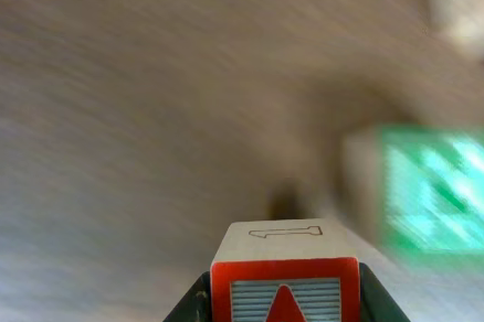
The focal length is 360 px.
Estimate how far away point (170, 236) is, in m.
0.118
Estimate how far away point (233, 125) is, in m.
0.121
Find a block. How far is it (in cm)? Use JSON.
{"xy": [284, 270], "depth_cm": 7.2}
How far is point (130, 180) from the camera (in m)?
0.119
